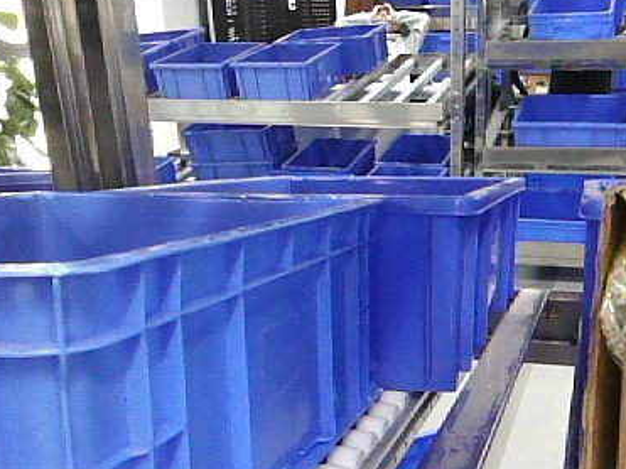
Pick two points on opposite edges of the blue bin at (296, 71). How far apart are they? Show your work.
Real span ≈ 35.4 cm
Opposite edges: (235, 71), (338, 71)
Span in pixels = 338 - 235 = 103 px
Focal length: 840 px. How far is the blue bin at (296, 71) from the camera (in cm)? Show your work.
Depth = focal length × real span / span in pixels = 840 × 35.4 / 103 = 288.7 cm
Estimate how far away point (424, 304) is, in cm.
68.3
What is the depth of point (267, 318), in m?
0.449
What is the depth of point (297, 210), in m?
0.653
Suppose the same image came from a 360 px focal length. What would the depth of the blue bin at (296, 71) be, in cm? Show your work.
Depth = focal length × real span / span in pixels = 360 × 35.4 / 103 = 123.7 cm
